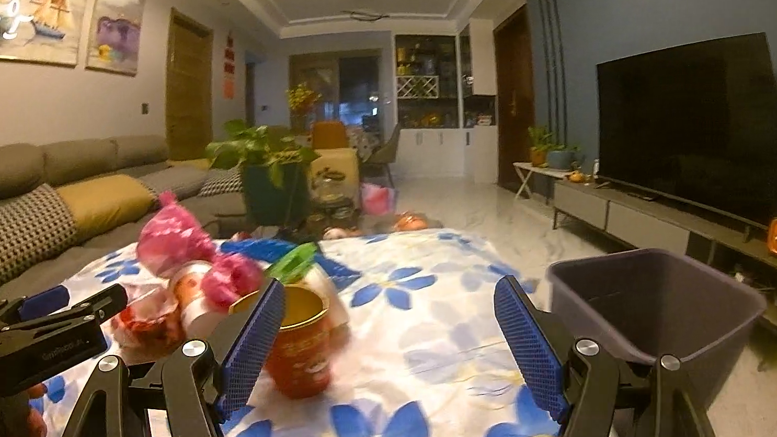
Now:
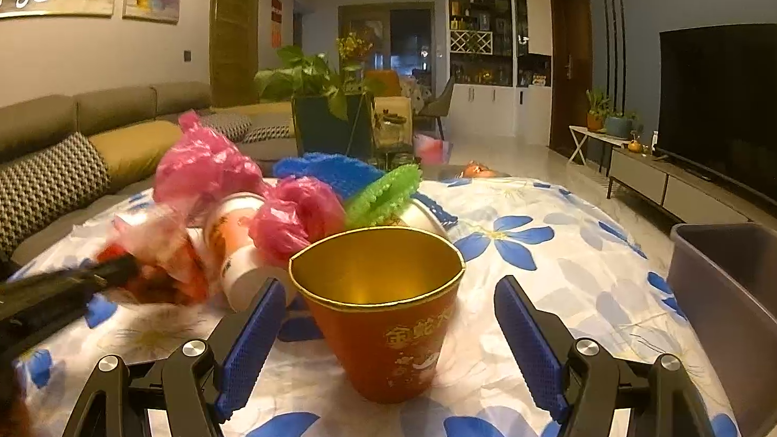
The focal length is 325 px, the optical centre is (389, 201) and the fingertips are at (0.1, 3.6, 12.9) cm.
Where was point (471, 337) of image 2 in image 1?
[356, 356]
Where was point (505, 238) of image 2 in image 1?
[394, 286]
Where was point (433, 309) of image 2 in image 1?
[305, 333]
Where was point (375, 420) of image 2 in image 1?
[289, 407]
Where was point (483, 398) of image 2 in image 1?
[355, 393]
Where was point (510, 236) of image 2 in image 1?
[398, 284]
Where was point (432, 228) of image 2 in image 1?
[322, 284]
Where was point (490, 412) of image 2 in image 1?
[357, 402]
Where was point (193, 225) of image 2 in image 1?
[162, 276]
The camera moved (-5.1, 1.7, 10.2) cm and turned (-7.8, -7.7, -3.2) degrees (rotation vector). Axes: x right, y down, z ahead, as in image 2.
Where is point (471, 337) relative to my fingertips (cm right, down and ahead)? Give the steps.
Match in image 1: (356, 356)
Lens distortion: too large to triangulate
Depth ≈ 18.2 cm
Right of the camera ≈ 5.1 cm
Down from the camera ≈ 8.4 cm
Offset = (right, down, depth) - fingertips = (5.1, 8.4, 18.2) - (0.1, 3.6, 12.9) = (5.0, 4.8, 5.3) cm
Is that point where the fingertips would close? no
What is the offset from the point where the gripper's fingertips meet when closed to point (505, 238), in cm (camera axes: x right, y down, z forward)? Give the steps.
Match in image 1: (394, 286)
Lens distortion: too large to triangulate
Depth ≈ 27.1 cm
Right of the camera ≈ 10.2 cm
Down from the camera ≈ 3.2 cm
Offset = (right, down, depth) - fingertips = (10.2, 3.2, 27.1) - (0.1, 3.6, 12.9) = (10.1, -0.4, 14.2) cm
Is that point where the fingertips would close? no
